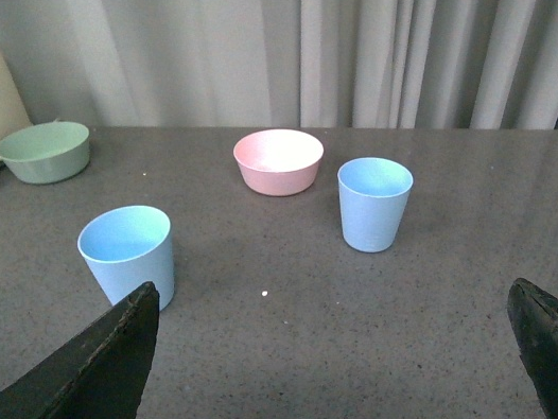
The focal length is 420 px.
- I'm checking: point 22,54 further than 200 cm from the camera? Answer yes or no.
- No
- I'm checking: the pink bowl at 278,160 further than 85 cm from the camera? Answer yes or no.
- No
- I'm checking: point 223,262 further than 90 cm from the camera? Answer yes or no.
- No
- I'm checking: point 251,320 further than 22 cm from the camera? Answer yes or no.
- Yes
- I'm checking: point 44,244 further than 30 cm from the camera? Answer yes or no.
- Yes
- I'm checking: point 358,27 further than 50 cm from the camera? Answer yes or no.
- Yes
